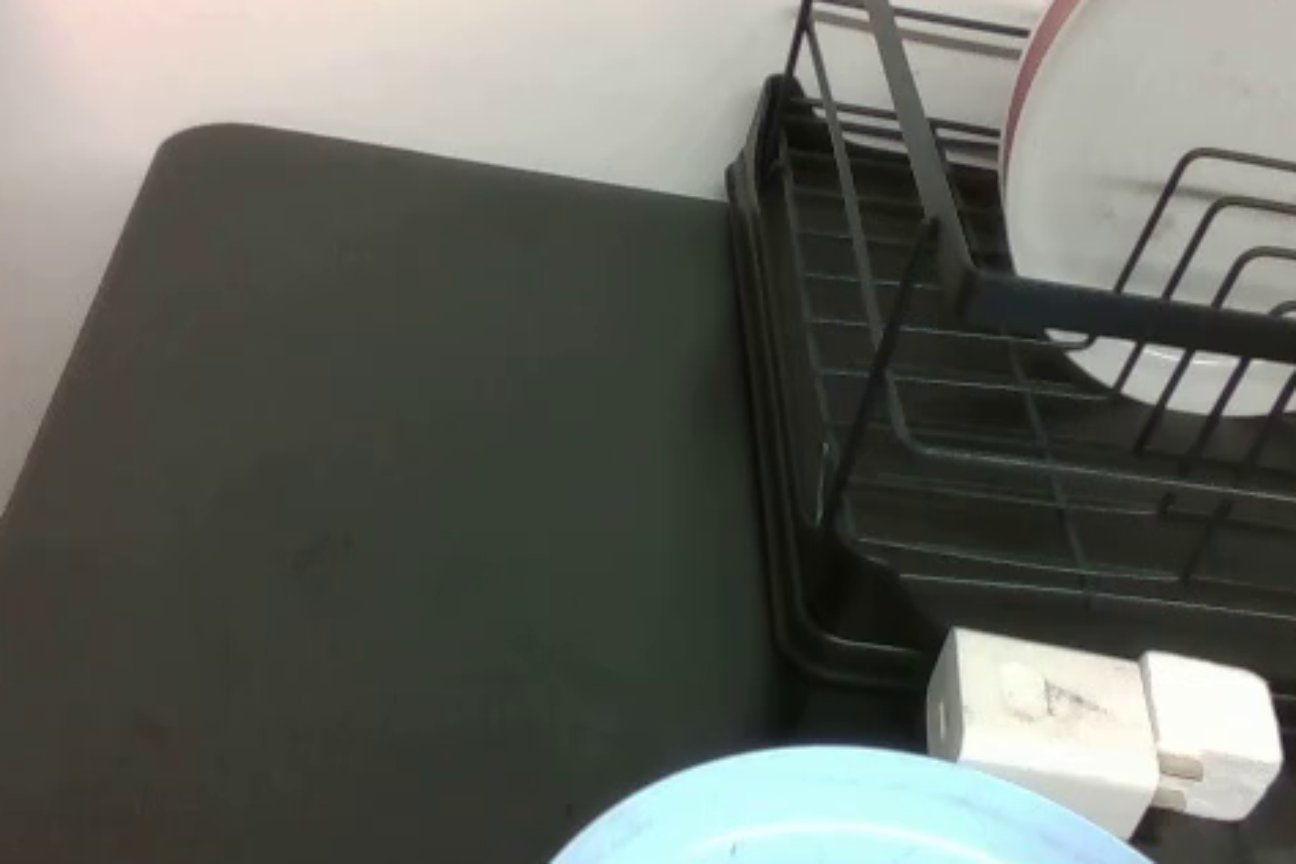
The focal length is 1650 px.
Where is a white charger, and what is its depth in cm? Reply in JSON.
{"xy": [1116, 736], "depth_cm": 43.4}
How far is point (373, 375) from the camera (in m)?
0.553
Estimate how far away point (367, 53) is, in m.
0.683
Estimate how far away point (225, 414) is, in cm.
52.0
